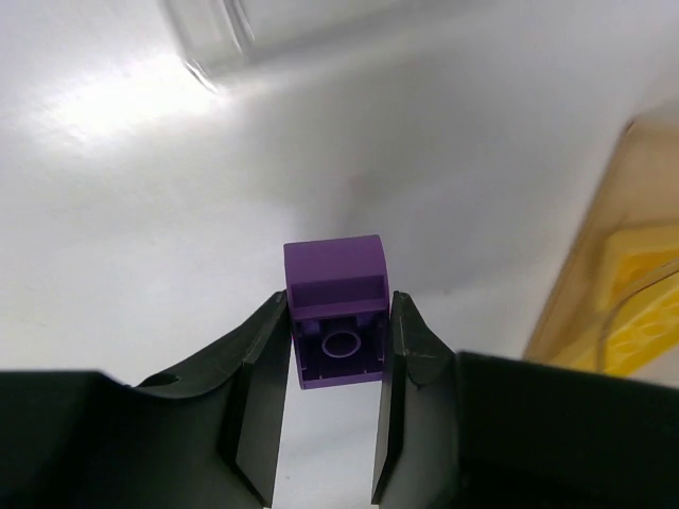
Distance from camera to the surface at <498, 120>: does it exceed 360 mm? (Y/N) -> N
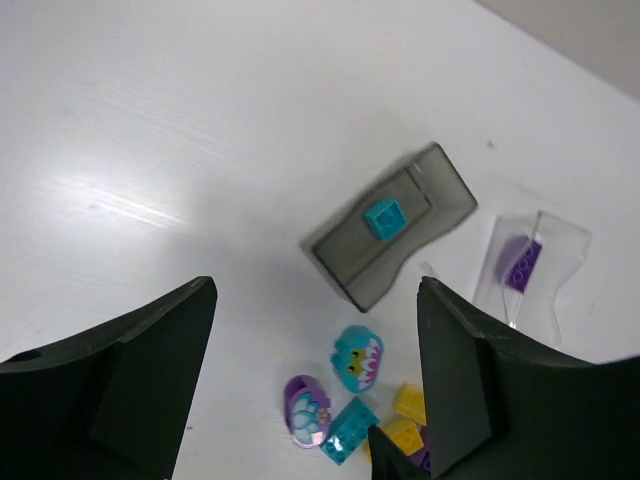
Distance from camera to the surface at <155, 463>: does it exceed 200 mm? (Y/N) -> N
